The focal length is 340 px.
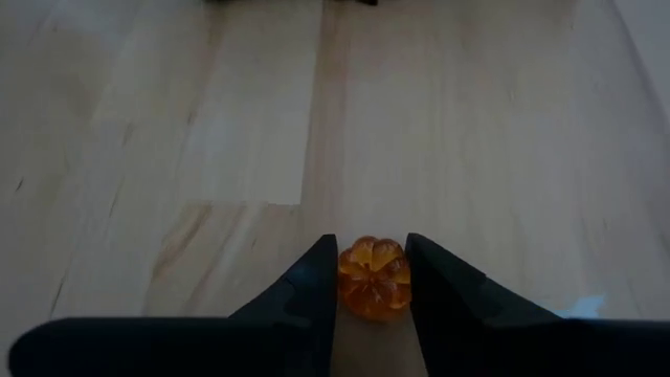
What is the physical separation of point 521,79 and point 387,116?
0.054 meters

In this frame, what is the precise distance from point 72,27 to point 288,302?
0.525ft

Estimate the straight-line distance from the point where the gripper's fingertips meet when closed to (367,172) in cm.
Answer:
2.5

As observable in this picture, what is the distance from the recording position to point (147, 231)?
106 millimetres

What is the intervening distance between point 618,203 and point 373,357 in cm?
9.0

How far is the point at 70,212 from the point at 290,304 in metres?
0.092

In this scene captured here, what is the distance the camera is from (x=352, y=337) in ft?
0.296

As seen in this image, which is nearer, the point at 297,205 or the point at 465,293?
the point at 465,293

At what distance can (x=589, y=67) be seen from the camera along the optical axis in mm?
129

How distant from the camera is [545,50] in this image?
13.3cm

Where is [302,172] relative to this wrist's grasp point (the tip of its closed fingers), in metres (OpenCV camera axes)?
(-0.021, -0.024, 0.004)

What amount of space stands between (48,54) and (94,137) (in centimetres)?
5.1

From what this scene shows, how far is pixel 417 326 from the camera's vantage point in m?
0.091

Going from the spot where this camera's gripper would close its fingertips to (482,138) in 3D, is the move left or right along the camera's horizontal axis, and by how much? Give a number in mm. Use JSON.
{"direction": "right", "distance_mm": 40}

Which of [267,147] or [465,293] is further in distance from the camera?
[267,147]

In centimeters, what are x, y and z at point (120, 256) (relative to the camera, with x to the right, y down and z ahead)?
(-6.5, 2.0, 10.3)

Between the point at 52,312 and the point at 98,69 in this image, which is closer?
the point at 52,312

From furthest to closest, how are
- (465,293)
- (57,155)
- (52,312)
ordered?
(57,155)
(52,312)
(465,293)

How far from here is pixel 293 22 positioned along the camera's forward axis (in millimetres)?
143

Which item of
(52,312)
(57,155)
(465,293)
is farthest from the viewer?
(57,155)

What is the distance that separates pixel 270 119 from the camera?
0.122m

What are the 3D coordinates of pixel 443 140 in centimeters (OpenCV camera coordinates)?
(3.7, -1.7, 11.7)

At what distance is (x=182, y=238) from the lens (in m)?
0.105

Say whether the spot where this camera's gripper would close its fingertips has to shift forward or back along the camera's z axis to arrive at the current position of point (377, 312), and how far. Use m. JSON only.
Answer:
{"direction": "back", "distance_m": 0.021}

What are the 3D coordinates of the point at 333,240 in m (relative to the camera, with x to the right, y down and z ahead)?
(0.000, 0.015, 0.099)

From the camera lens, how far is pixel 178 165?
0.116m
